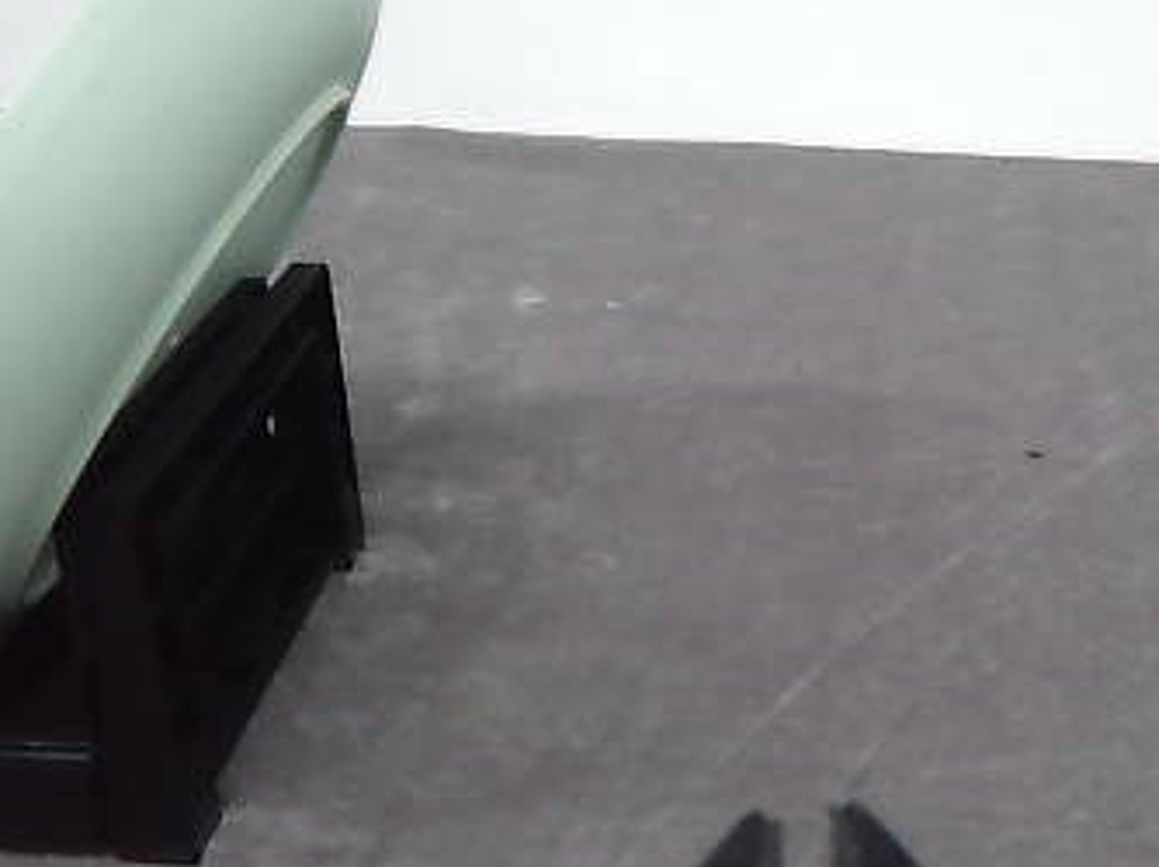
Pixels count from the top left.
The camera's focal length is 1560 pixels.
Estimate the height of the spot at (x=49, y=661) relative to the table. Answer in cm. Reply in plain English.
The spot at (x=49, y=661) is 3.4 centimeters above the table.
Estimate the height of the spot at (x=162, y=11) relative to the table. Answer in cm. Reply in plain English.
The spot at (x=162, y=11) is 15.9 centimeters above the table.
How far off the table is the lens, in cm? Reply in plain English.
The camera is 21.6 centimeters above the table.
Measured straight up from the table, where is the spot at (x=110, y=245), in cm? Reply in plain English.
Relative to the table, the height of the spot at (x=110, y=245) is 12.9 centimeters.
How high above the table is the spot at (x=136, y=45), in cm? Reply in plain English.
Relative to the table, the height of the spot at (x=136, y=45) is 15.5 centimeters.
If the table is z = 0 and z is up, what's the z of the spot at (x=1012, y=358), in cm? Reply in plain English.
Relative to the table, the height of the spot at (x=1012, y=358) is 0.0 centimeters.
